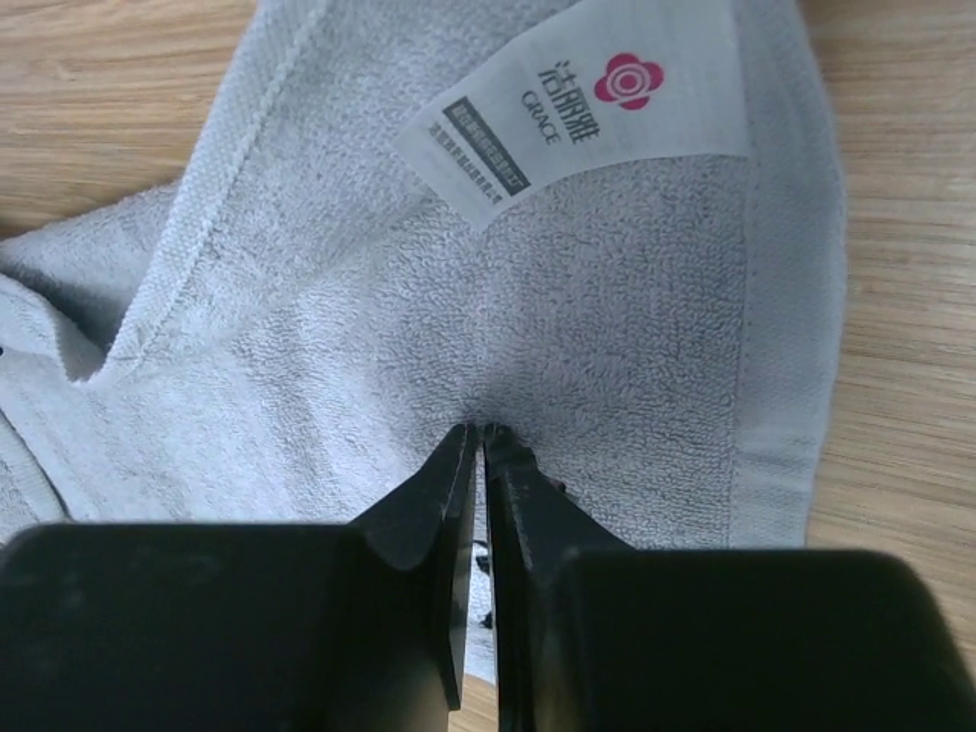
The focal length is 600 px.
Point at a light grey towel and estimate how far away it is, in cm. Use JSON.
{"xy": [252, 342], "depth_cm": 17.3}
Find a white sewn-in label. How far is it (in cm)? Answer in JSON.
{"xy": [612, 83], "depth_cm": 9.5}
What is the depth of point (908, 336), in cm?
9.6
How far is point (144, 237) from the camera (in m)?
0.17
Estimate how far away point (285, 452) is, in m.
0.20
